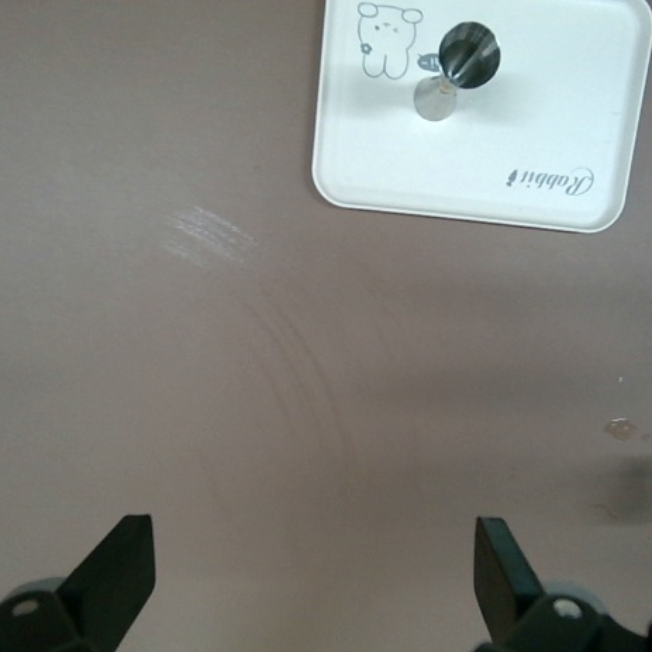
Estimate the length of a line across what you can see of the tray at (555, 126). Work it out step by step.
Physical size ≈ 31.1 cm
Edge pixels: (318, 92), (638, 118)
Size in pixels = √((638 - 318)² + (118 - 92)²) = 321 px
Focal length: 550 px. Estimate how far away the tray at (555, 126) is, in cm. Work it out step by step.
Distance from the camera = focal length × physical size / size in pixels = 550 × 31.1 / 321 = 53.3 cm
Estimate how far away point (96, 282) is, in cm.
52.5
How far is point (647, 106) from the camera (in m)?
0.53
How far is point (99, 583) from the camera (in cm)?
11.9
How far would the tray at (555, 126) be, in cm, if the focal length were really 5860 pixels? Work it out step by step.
Distance from the camera = focal length × physical size / size in pixels = 5860 × 31.1 / 321 = 567.7 cm
